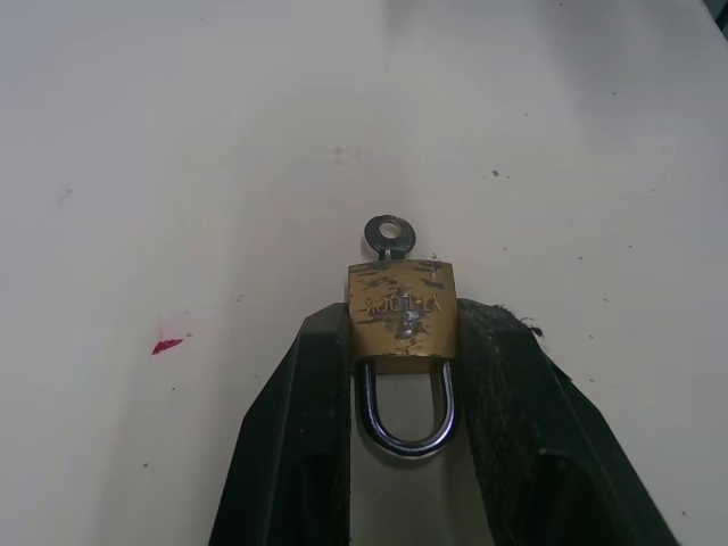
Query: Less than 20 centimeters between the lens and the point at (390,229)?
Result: Yes.
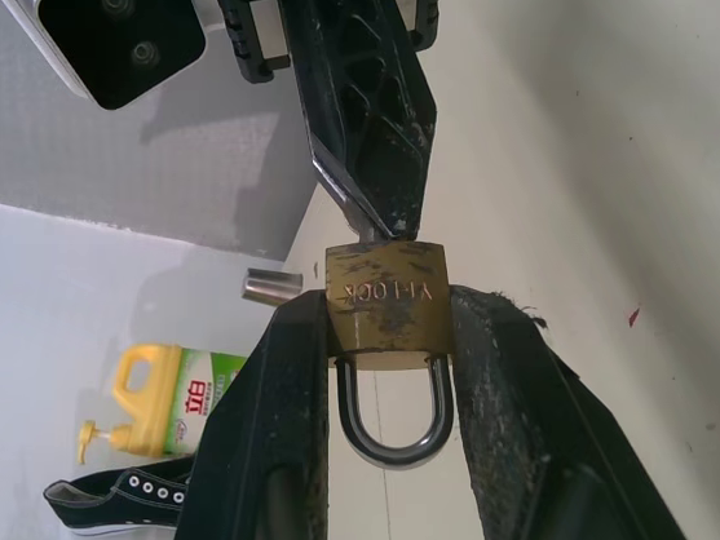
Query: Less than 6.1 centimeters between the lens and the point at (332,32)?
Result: No.
